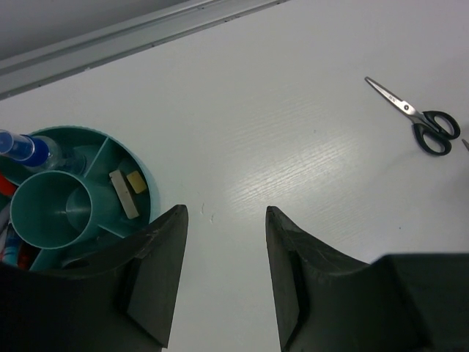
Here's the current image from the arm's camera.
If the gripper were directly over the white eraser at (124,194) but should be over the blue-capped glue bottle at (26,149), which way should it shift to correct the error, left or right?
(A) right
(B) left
(B) left

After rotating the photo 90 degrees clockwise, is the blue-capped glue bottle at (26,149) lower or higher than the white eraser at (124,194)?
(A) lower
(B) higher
(B) higher

